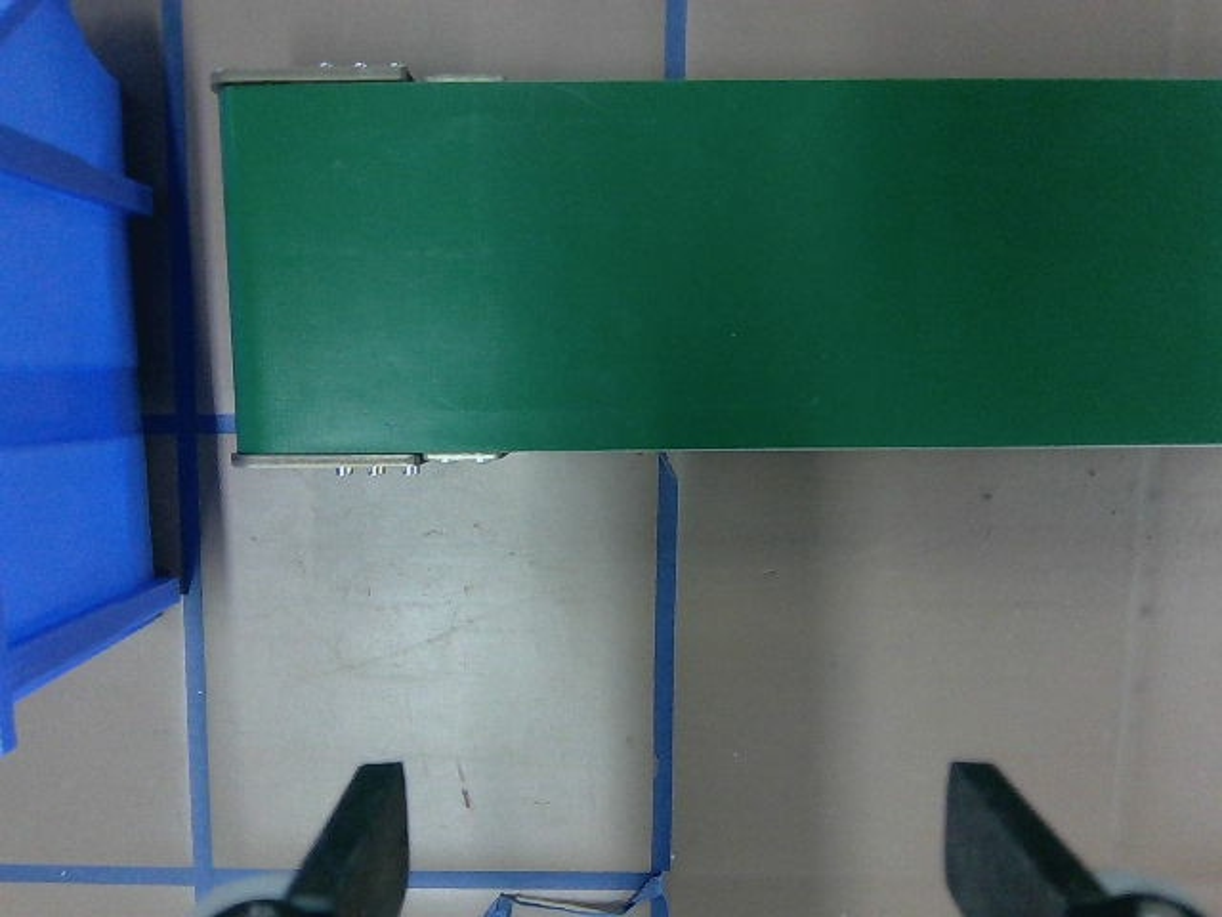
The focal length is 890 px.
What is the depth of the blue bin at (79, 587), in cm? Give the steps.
True size ≈ 26.5 cm
Edges: (88, 48), (88, 658)
Size in pixels = 658 - 48 = 610 px
Distance = focal length * true size / size in pixels = 890 * 26.5 / 610 = 38.7 cm
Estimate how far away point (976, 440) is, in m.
0.373
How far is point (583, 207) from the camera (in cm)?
36.5
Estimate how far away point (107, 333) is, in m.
0.406
